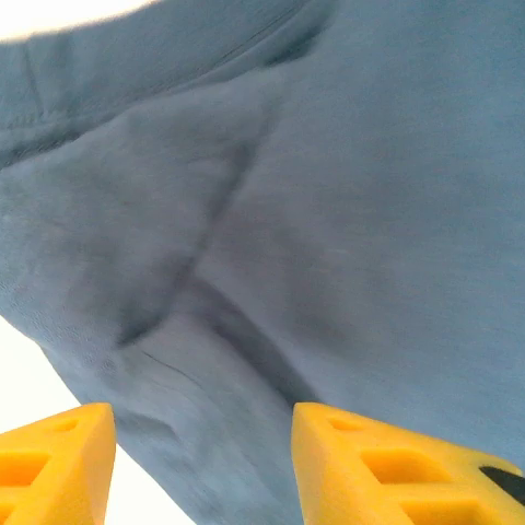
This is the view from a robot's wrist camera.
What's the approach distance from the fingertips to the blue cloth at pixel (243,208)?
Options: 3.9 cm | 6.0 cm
3.9 cm
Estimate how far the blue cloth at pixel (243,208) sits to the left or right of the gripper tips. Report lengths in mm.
11 mm to the right
